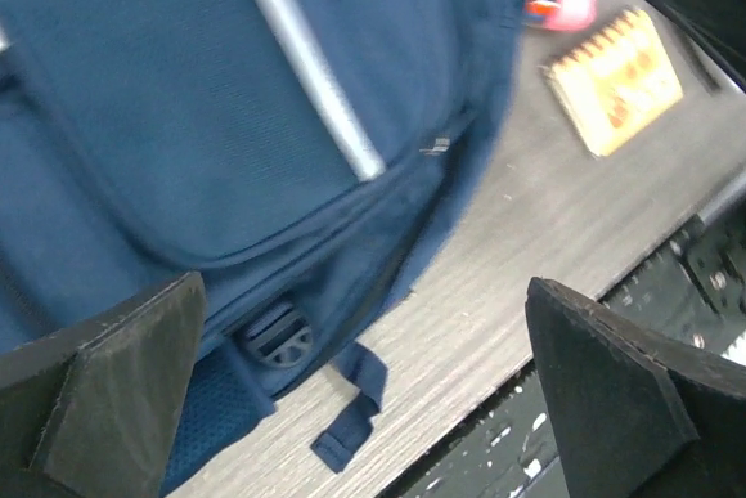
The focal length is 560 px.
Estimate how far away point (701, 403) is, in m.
0.071
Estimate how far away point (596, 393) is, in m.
0.103
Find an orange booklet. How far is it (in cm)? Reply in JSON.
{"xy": [616, 81], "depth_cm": 44.7}
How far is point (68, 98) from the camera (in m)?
0.222
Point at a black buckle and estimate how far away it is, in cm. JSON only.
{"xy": [278, 337], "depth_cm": 26.3}
